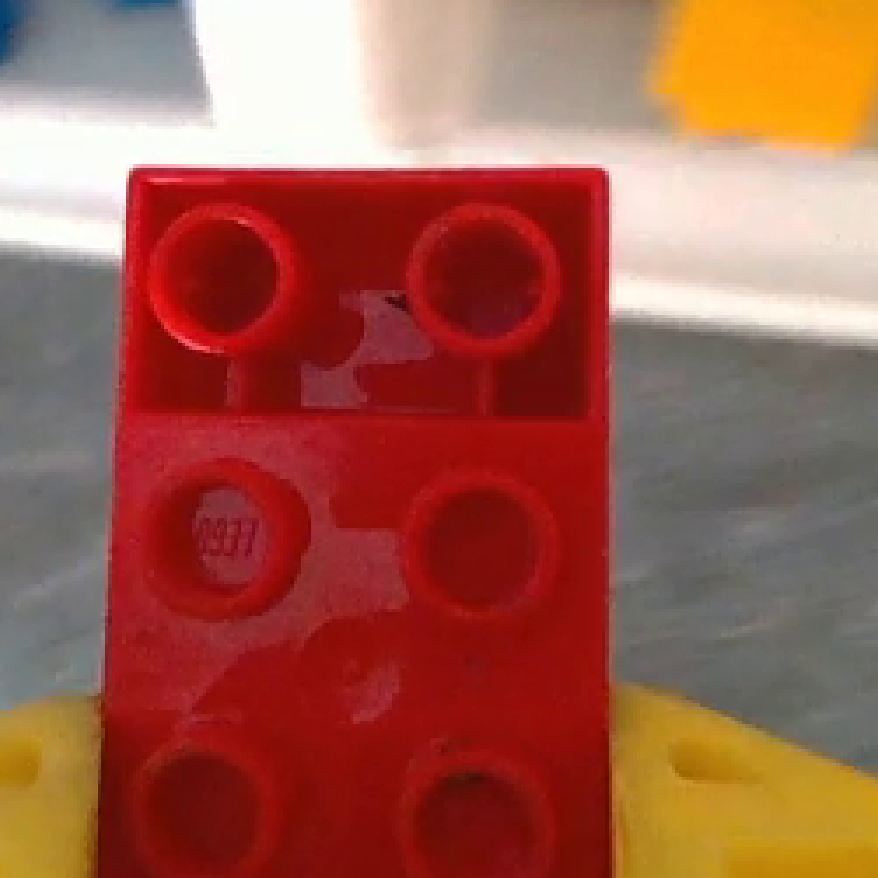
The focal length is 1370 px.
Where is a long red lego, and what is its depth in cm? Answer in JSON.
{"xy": [355, 680], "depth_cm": 8.2}
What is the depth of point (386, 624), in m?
0.082
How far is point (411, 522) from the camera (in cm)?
8.2
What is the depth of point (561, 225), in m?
0.085
